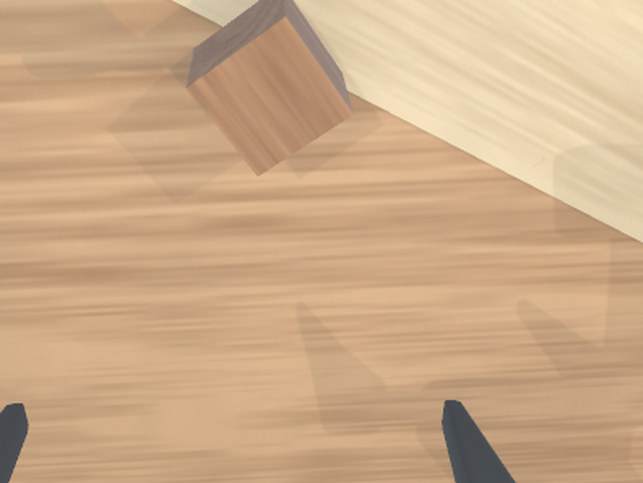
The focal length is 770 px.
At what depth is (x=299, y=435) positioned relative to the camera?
0.379 meters

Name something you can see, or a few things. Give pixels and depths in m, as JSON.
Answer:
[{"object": "cube", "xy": [268, 82], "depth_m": 0.240}]

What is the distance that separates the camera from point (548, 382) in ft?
1.219

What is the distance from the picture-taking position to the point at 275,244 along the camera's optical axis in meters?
0.319

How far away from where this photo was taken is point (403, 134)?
0.296 m

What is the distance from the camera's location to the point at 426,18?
27.2cm

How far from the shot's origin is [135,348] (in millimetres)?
343

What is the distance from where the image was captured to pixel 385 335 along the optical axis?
0.349m

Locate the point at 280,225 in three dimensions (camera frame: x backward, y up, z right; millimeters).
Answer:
(-314, 7, -17)

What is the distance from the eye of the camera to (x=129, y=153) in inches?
11.49
